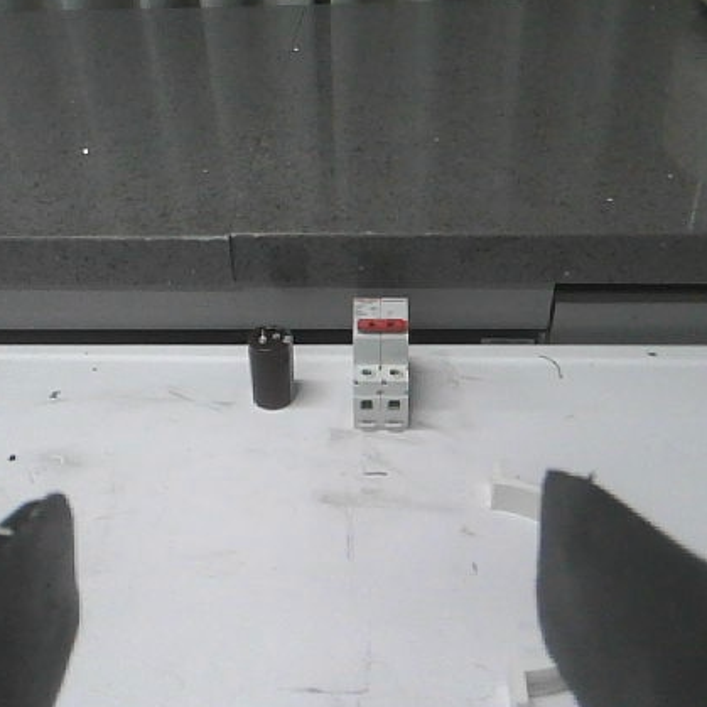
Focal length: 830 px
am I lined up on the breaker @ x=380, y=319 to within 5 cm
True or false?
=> false
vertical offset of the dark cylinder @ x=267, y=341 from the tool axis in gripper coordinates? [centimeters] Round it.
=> down by 13 cm
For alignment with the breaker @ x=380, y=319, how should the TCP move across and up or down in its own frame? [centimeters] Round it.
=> right by 5 cm and down by 11 cm
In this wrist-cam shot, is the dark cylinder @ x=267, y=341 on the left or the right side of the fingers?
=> left
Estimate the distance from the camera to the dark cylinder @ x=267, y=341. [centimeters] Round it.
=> 54 cm
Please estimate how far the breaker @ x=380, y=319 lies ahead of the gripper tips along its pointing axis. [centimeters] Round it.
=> 39 cm
